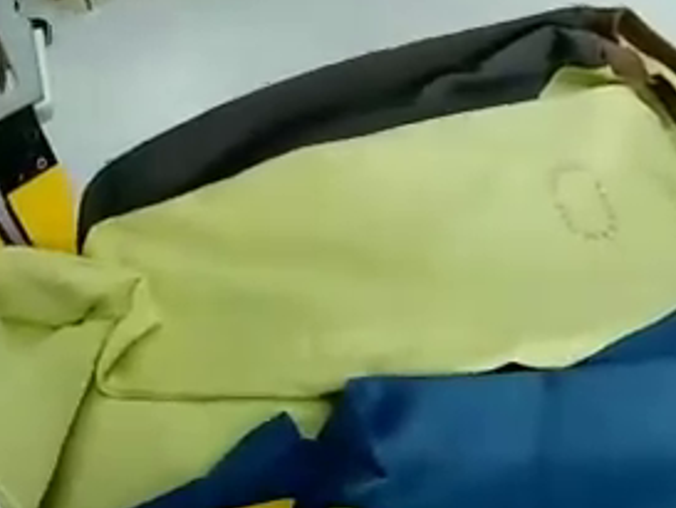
How far does the garment at (469,256) lie from the point of view of this shot?
=> 0.164 meters
How much distance lies between the spot at pixel (476,174) and the garment at (469,256), point to point?
=> 0.039 meters
Order the spot at pixel (45,281) and the spot at pixel (590,192) by distance to the camera: which is closest?
=> The spot at pixel (45,281)
what depth is the spot at pixel (476,174) at
=> 0.187 meters
